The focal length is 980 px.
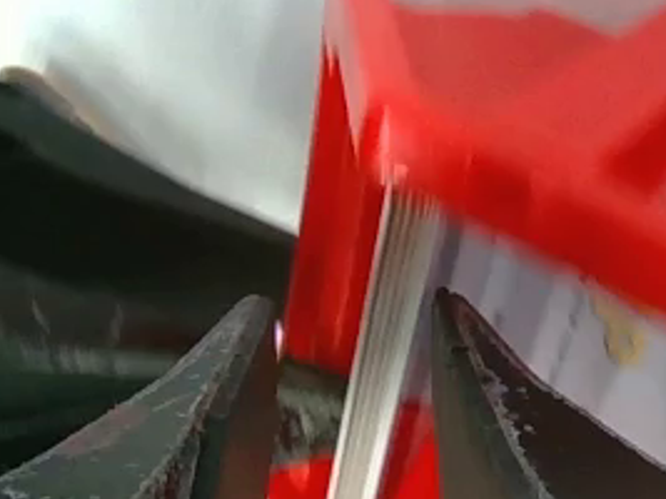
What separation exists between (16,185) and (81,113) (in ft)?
0.334

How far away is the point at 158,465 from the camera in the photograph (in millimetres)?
86

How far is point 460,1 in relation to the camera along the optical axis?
0.187 metres

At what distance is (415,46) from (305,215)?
0.045 metres

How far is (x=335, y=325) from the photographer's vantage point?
16.9cm

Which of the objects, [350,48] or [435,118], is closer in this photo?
[435,118]

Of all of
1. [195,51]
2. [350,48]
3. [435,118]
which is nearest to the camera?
[435,118]

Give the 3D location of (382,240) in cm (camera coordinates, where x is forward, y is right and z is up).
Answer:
(13.8, 0.7, 0.1)

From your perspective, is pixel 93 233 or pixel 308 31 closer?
pixel 93 233

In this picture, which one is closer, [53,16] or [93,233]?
[93,233]

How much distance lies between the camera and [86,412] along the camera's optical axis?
0.534 ft

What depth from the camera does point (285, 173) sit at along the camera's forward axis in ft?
0.751

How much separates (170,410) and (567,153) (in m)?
0.048

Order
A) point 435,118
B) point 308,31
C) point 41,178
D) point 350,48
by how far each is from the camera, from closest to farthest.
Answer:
1. point 435,118
2. point 350,48
3. point 41,178
4. point 308,31

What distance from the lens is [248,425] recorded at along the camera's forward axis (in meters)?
0.113

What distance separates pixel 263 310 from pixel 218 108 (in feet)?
0.351

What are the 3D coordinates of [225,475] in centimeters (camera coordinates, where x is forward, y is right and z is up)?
(9.5, -1.0, -2.1)

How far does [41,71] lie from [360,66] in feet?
0.582

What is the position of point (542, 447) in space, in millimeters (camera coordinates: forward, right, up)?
(90, 19, -18)

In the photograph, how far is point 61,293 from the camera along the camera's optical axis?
15.2cm

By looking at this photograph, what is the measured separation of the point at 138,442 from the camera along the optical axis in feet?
0.300

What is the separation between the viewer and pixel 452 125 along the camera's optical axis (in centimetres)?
10.1

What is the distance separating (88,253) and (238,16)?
0.073m
